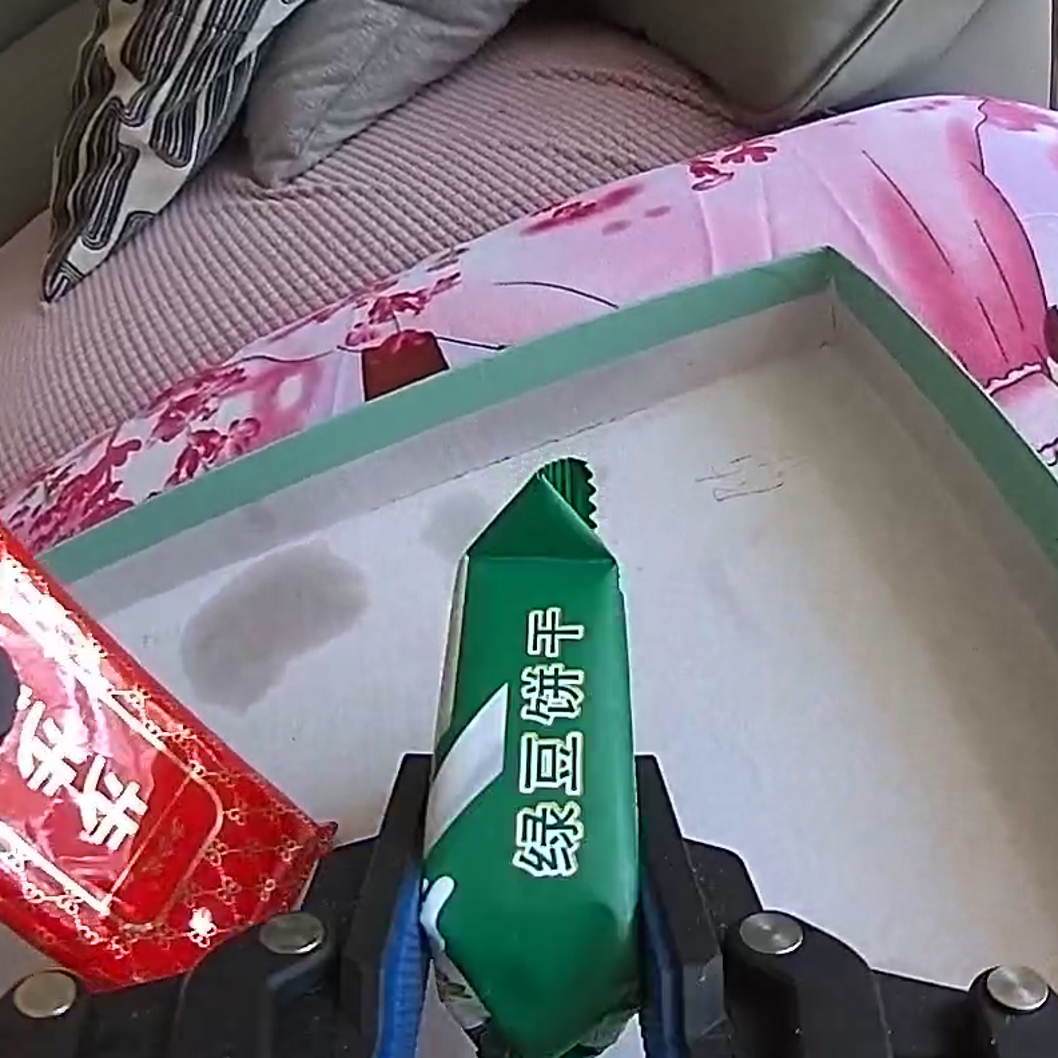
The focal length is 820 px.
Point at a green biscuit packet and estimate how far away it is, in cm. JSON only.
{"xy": [529, 846], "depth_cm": 9.3}
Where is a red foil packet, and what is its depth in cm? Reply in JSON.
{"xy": [114, 834], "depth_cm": 12.7}
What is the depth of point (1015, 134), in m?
0.252
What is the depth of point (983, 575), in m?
0.153
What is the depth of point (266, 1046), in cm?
6.2
